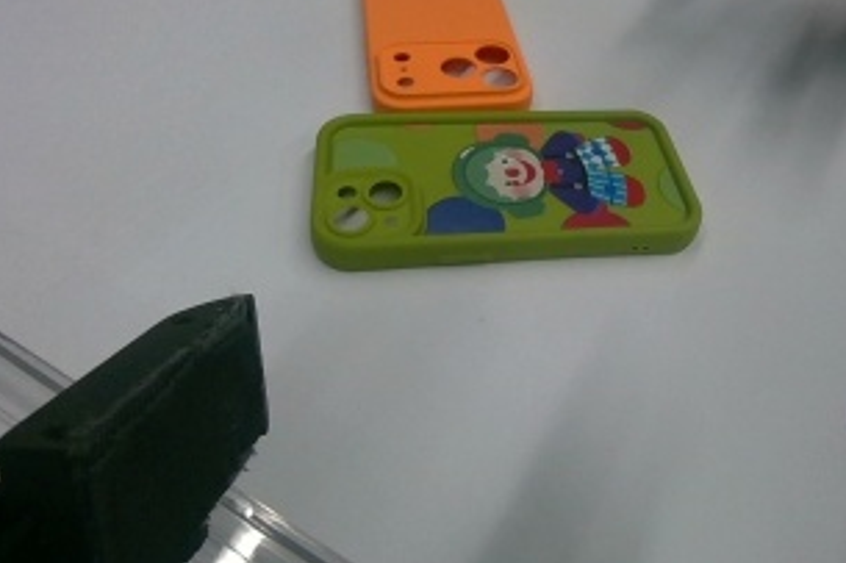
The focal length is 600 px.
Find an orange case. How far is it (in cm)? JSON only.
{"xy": [439, 29], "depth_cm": 29.7}
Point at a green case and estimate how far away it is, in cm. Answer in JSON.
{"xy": [506, 192], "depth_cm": 22.5}
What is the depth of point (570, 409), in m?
0.187
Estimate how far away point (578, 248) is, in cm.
21.9
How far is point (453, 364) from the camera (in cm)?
19.3
